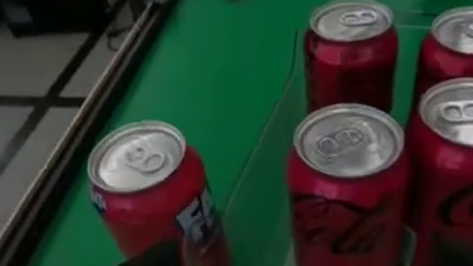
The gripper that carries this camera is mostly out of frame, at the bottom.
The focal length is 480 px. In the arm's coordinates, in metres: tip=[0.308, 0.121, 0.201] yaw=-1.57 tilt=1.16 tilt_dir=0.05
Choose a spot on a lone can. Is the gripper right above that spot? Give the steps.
Lone can: pixel (149, 206)
Going straight down, the gripper lands: below the image
Error right in the image ≈ -0.081 m
Error up in the image ≈ 0.106 m
Image right, in the arm's axes = (cos(yaw), sin(yaw)) = (cos(-1.57), sin(-1.57)) = (0.001, -1.000)
Image up, in the arm's axes = (-sin(yaw), cos(yaw)) = (1.000, 0.001)
Move = error right * image right + error up * image up = -0.081 * (0.001, -1.000) + 0.106 * (1.000, 0.001) = (0.106, 0.081) m
Target = tip + move = (0.308, 0.121) + (0.106, 0.081) = (0.414, 0.202) m
Length of the move = sqrt(0.106^2 + 0.081^2) = 0.133 m
Lined up (within 0.02 m)? 0.133 >= 0.02, so no
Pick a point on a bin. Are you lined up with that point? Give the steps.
Bin: pixel (406, 160)
Going straight down, the gripper lands: below the image
Error right in the image ≈ 0.053 m
Error up in the image ≈ 0.112 m
Image right, in the arm's axes = (cos(yaw), sin(yaw)) = (cos(-1.57), sin(-1.57)) = (0.001, -1.000)
Image up, in the arm's axes = (-sin(yaw), cos(yaw)) = (1.000, 0.001)
Move = error right * image right + error up * image up = 0.053 * (0.001, -1.000) + 0.112 * (1.000, 0.001) = (0.112, -0.053) m
Target = tip + move = (0.308, 0.121) + (0.112, -0.053) = (0.420, 0.068) m
Length of the move = sqrt(0.112^2 + (-0.053)^2) = 0.124 m
Lined up (within 0.02 m)? 0.124 >= 0.02, so no
